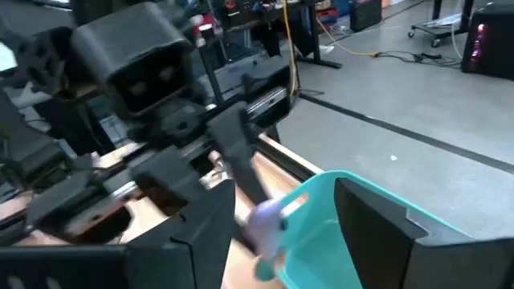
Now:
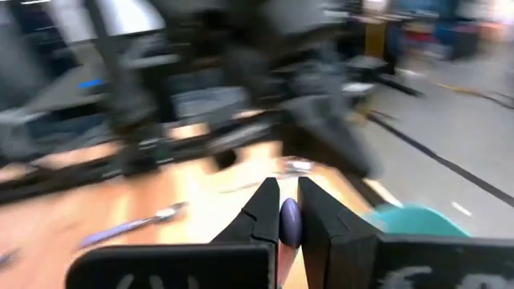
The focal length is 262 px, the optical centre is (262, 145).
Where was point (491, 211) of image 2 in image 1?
[415, 153]
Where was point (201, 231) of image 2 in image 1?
hidden
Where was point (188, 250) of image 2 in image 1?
on the gripper
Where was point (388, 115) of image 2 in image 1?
[316, 90]
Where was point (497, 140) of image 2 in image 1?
[407, 92]
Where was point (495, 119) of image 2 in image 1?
[402, 74]
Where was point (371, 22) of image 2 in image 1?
[280, 7]
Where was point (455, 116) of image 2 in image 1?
[372, 78]
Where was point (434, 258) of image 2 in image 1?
on the gripper
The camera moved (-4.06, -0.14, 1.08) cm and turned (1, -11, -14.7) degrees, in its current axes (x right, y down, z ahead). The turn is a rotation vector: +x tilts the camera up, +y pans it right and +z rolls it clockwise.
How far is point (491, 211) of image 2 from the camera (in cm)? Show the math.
In image 1: (415, 153)
Lens distortion: small
Without the rotation = (415, 153) rotated by (-1, 11, 14.7) degrees = (483, 210)
Shift in x = 483 - 491 = -8 px, too small to triangulate
Depth by eye ≈ 139.8 cm
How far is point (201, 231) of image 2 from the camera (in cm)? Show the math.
In image 1: hidden, so can't triangulate
Depth by eye ≈ 40.1 cm
